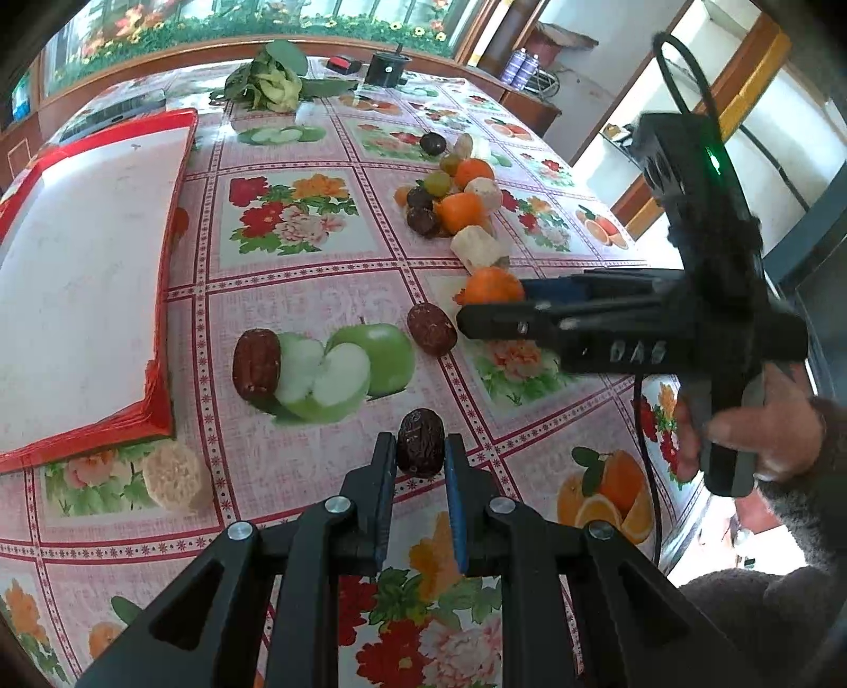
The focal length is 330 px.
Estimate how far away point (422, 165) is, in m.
0.276
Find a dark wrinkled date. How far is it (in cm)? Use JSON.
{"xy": [257, 354], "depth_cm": 12.1}
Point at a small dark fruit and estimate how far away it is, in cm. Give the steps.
Location: (422, 220)
Endpoints: (407, 222), (440, 222)
Apparent size = 440 - 407 = 33 px
Real size: about 2.3 cm
Distance = focal length * real size / apparent size = 330 * 2.3 / 33 = 23.0 cm
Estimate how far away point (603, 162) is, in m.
1.085
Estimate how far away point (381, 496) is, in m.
0.083
